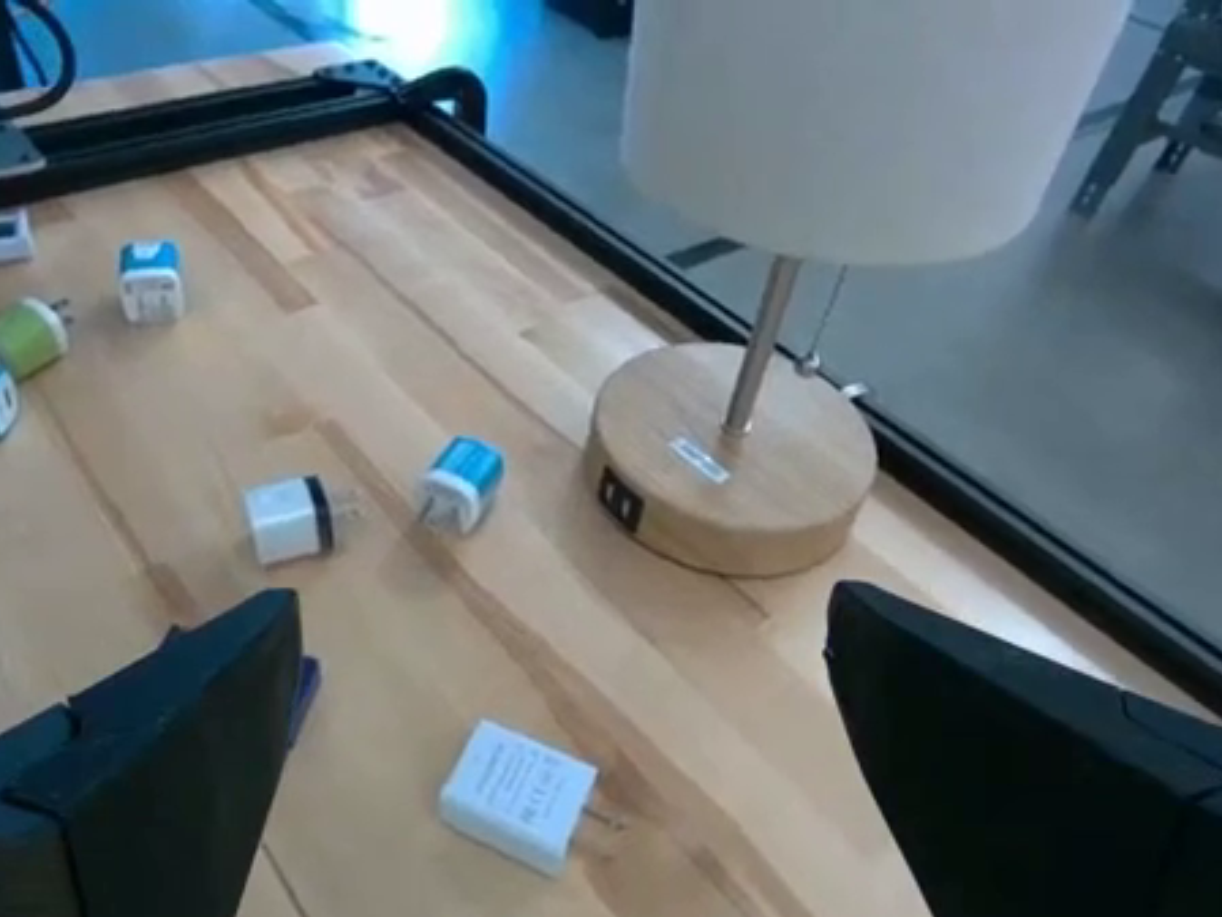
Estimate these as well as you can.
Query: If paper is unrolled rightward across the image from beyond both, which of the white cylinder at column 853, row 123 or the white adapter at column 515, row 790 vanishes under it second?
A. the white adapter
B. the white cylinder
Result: B. the white cylinder
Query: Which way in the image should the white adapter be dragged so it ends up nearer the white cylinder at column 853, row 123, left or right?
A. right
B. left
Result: A. right
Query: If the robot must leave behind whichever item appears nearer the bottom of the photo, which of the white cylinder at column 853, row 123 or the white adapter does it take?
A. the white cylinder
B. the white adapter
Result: A. the white cylinder
